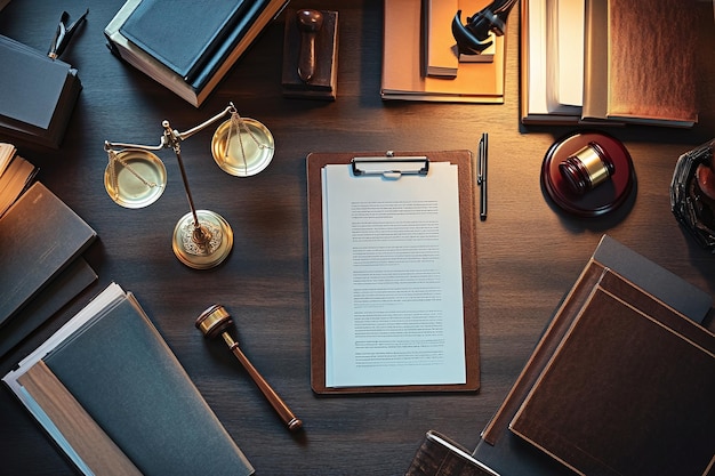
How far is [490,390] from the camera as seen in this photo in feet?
3.50

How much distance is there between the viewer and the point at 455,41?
1.11 metres

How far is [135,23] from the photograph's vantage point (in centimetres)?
106

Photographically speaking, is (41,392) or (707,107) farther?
(707,107)

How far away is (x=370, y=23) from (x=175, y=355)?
585mm

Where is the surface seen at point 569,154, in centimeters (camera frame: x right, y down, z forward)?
(32, -13, 112)

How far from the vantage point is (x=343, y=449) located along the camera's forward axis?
1048 mm

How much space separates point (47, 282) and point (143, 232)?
149 millimetres

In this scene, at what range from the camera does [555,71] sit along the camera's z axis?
3.59 feet

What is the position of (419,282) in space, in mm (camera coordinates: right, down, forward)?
(91, 65, 1084)

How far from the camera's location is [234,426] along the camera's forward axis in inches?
41.2

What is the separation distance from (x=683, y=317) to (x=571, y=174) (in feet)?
0.83

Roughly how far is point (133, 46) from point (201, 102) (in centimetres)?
12

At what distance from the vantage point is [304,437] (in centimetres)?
105

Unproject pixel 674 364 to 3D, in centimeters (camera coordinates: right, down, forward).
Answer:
(43, 17, 101)

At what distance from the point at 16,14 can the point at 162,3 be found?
256 millimetres

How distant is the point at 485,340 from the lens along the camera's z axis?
1.08 meters

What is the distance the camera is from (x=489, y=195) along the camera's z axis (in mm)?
1121

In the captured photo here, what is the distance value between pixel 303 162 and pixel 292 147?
0.09ft
